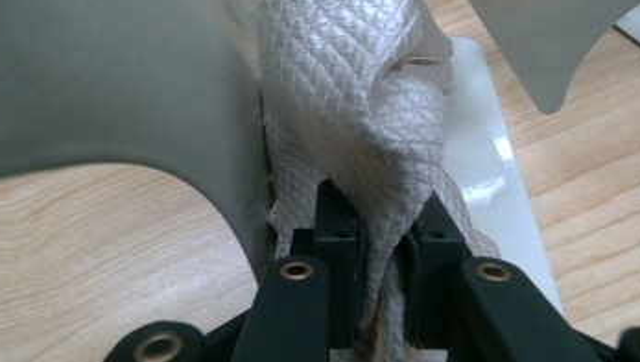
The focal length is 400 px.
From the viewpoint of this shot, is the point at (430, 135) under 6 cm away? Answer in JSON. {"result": false}
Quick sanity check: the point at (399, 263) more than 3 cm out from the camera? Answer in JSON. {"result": true}
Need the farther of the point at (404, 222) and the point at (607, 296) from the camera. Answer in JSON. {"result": "point at (607, 296)"}
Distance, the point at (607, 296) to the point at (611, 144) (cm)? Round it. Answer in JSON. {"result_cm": 6}
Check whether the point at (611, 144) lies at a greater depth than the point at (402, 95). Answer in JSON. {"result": true}
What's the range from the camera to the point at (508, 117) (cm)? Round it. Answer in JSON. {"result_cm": 16}
